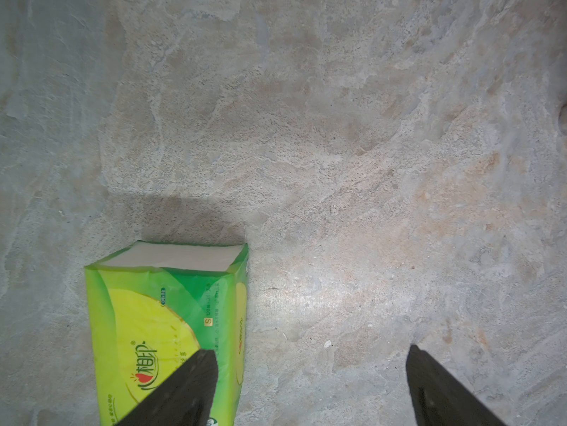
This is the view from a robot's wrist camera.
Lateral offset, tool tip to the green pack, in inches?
left by 3.8 in
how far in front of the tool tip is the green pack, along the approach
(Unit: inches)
about 2.3 in
